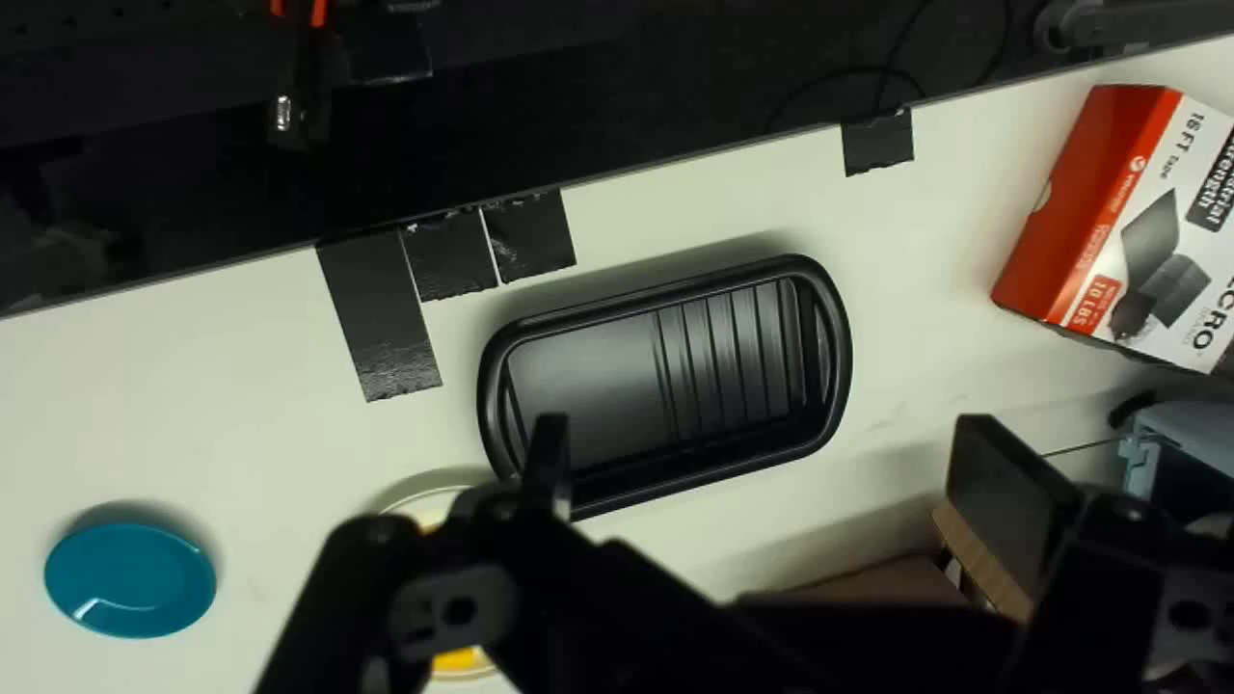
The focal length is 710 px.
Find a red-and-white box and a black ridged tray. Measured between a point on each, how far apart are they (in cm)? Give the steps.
Red-and-white box: at (1108, 230), depth ≈ 45.9 cm
Black ridged tray: at (665, 377), depth ≈ 49.1 cm
Gap across the image ≈ 30.1 cm
Depth gap = 49.1 - 45.9 = 3.2 cm
Distance = sqrt(gap across the image^2 + depth gap^2) = sqrt(30.1^2 + 3.2^2) = 30.3 cm
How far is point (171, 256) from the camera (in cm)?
101.2
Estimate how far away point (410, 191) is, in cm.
104.3
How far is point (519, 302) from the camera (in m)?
0.456
